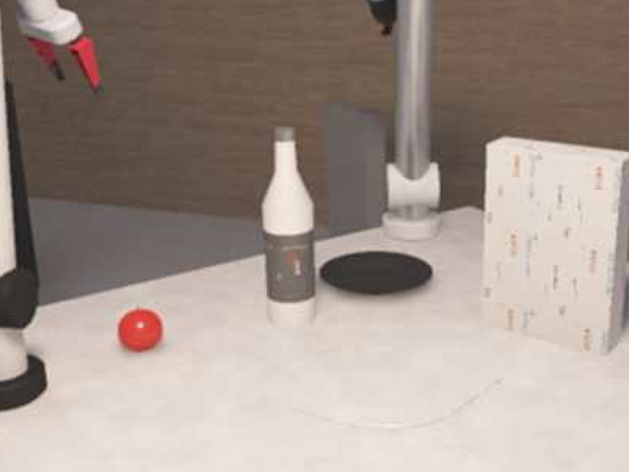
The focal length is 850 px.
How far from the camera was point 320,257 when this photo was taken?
158.0 centimetres

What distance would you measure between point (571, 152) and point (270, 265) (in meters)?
0.465

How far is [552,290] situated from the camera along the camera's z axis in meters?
1.202

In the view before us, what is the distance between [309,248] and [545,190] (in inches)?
13.92

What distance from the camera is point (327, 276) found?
1451 mm

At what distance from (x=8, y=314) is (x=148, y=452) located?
24.6 centimetres

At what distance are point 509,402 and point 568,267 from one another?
8.75 inches

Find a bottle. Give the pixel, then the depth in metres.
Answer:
(289, 240), 1.255 metres

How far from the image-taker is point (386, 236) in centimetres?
168.4

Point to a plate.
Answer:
[375,272]

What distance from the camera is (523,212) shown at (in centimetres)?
119.6

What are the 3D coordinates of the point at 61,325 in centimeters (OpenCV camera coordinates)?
(-39.3, 13.9, 133.6)

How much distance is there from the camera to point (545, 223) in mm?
1180

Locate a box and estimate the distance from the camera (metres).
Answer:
[557,242], 1.176 metres

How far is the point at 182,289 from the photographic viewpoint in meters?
1.459

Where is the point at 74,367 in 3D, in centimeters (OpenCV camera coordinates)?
(-33.6, 18.4, 120.2)

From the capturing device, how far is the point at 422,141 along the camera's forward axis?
1590 mm
